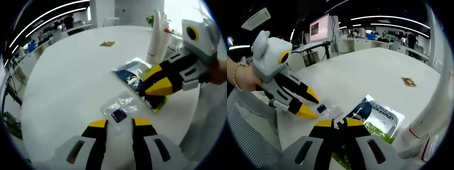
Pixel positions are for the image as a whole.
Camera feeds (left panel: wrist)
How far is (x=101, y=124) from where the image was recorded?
8.3 centimetres

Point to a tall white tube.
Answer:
(158, 35)

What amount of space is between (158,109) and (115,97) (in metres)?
0.096

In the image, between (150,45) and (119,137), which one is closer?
(119,137)

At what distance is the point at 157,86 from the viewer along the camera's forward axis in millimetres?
107

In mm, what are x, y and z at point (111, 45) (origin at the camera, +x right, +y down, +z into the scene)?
(-16, -192, 331)

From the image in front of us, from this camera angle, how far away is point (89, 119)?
0.126m

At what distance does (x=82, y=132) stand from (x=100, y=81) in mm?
122

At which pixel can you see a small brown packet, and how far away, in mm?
(107, 43), 345 mm

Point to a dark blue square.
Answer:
(118,114)

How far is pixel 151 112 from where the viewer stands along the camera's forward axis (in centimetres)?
13.1

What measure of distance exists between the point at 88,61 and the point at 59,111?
184 millimetres

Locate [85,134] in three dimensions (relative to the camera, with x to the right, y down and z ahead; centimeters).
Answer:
(-3.1, 5.1, 6.2)

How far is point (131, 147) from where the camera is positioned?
0.093 metres

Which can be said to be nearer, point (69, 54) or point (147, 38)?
point (69, 54)

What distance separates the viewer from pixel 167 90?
97 millimetres

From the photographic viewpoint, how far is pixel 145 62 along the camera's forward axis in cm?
23.2

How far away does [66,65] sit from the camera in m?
0.239

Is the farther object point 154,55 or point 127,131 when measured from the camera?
point 154,55

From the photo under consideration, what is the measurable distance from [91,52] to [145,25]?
2.780m
